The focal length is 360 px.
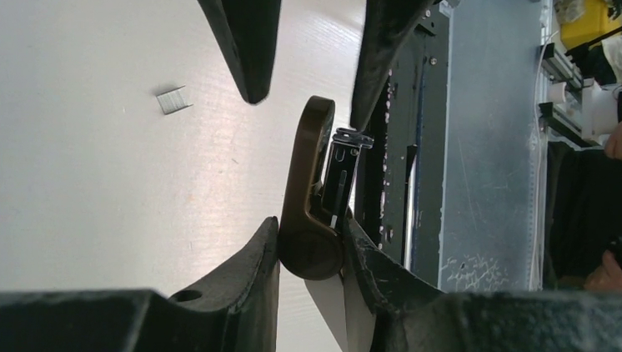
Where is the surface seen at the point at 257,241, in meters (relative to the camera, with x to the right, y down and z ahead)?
(-0.017, 0.021, 0.114)

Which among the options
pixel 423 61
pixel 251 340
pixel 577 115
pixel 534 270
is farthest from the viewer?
pixel 577 115

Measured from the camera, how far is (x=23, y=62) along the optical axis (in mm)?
177

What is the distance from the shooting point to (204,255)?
9.41 inches

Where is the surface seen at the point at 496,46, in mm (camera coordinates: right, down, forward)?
(295, -206, 567)

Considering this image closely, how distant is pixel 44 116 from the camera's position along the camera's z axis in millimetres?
183

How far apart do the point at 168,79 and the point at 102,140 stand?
54mm

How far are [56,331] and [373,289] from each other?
5.8 cm

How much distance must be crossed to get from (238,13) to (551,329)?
3.64 inches

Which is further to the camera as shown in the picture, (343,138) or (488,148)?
(488,148)

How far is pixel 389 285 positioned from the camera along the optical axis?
0.078 meters

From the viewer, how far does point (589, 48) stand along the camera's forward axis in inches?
89.58

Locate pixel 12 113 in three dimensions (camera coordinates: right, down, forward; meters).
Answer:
(-0.143, -0.030, 0.174)

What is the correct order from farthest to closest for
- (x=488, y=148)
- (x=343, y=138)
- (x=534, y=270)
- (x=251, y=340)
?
(x=534, y=270)
(x=488, y=148)
(x=343, y=138)
(x=251, y=340)

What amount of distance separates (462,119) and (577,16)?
4337 millimetres

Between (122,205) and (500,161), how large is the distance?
558mm

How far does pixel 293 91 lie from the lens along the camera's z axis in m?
0.291

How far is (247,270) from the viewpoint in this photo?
90 millimetres

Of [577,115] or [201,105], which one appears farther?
[577,115]

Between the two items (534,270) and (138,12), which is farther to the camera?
(534,270)

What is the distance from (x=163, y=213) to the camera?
0.726 ft

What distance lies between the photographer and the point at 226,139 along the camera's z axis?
251 millimetres

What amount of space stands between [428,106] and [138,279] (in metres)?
0.351
